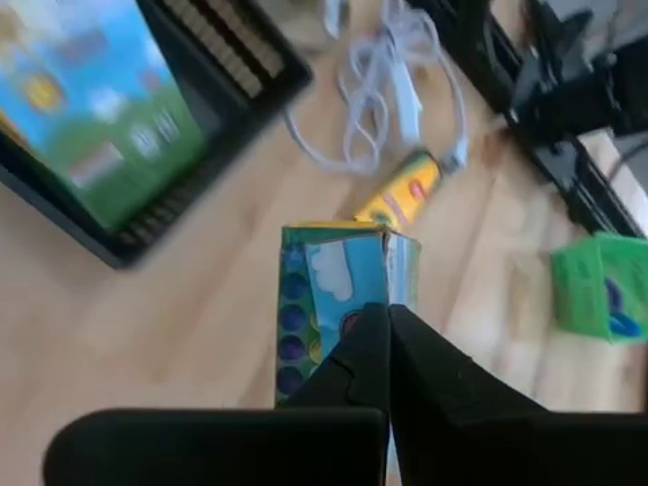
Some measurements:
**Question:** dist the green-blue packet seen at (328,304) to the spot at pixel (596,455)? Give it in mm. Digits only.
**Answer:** 86

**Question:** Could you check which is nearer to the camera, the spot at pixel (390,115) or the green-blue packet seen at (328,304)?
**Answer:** green-blue packet seen at (328,304)

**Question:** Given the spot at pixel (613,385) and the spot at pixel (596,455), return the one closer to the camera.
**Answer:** spot at pixel (596,455)

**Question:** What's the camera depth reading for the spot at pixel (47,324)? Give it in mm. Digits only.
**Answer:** 213

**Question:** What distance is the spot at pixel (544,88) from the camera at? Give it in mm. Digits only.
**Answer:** 471

